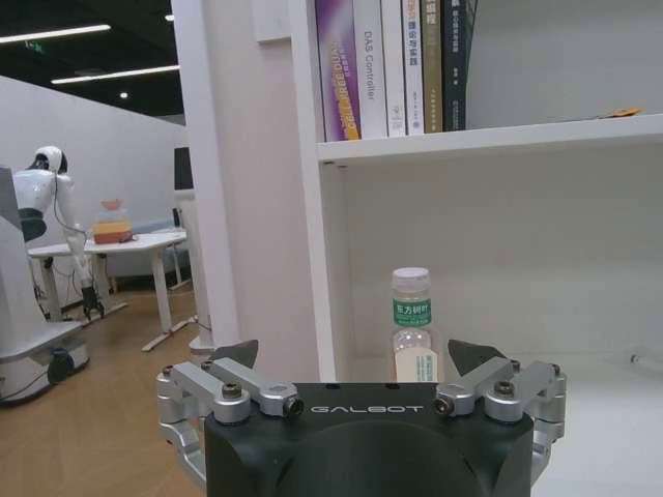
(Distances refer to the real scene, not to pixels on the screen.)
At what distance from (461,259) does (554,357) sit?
21.8 centimetres

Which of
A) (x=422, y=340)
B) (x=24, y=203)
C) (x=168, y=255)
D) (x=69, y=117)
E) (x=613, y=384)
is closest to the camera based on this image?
(x=422, y=340)

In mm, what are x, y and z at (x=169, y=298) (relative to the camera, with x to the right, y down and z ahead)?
(-1655, 449, 4084)

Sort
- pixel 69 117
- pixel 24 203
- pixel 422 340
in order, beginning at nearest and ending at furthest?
pixel 422 340 → pixel 24 203 → pixel 69 117

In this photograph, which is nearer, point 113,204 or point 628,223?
point 628,223

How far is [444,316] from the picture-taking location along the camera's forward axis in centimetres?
68.4

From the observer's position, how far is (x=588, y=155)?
610mm

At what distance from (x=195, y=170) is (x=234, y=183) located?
7.1 cm

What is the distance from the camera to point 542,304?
2.162ft

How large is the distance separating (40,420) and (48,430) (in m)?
0.132

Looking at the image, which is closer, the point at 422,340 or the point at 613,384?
the point at 422,340

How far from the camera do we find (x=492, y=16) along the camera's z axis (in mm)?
593

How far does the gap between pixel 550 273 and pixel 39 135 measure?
4.138 m

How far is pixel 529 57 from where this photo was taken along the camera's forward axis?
0.597 meters

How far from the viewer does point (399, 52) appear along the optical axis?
17.70 inches

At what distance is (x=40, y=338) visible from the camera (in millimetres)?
2293

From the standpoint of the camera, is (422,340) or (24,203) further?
(24,203)

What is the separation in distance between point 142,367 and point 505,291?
2476 mm

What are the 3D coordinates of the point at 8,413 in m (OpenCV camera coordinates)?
(-1.690, 0.829, 2.097)

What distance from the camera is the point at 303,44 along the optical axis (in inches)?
16.14

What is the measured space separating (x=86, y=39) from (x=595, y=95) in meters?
6.485

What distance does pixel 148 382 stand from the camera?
7.553 ft

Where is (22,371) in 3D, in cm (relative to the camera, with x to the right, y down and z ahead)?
(-165.5, 62.2, 214.1)
